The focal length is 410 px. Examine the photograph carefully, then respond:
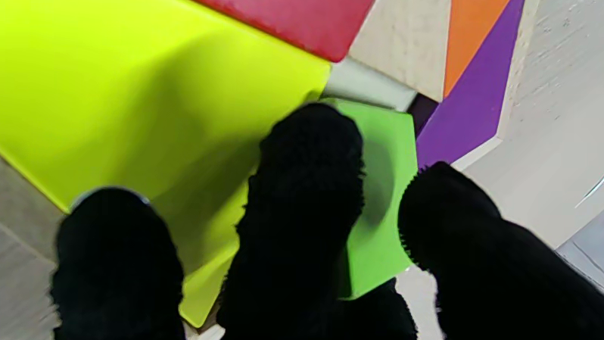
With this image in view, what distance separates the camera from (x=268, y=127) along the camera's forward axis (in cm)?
9.7

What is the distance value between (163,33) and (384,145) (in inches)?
2.58

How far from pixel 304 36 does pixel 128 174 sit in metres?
0.045

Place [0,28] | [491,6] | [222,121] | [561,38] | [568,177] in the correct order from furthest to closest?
[568,177] → [561,38] → [491,6] → [222,121] → [0,28]

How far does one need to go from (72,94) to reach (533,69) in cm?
18.0

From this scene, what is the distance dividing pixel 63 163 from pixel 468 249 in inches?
2.89

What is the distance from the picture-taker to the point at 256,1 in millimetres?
79

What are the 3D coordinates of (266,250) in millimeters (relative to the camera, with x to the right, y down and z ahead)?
(-6, 15, 76)

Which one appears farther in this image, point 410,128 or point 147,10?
point 410,128

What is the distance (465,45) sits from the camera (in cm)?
12.1

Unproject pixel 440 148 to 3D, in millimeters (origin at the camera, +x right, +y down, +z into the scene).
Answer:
(51, -7, 148)

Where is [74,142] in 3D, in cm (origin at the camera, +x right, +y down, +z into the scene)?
(-4.0, -0.5, 7.6)

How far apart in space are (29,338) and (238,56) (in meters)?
0.094

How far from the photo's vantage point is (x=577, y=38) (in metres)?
0.187

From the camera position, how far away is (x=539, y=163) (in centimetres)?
25.4

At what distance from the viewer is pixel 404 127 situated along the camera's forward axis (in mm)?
124

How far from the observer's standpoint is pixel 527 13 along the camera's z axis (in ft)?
0.430

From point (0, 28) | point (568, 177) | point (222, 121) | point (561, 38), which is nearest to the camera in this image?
point (0, 28)

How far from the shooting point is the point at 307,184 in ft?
0.254

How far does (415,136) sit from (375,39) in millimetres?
45

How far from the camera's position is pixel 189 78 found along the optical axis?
81mm

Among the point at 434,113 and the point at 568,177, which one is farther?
the point at 568,177

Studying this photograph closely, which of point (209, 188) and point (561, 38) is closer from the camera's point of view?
point (209, 188)
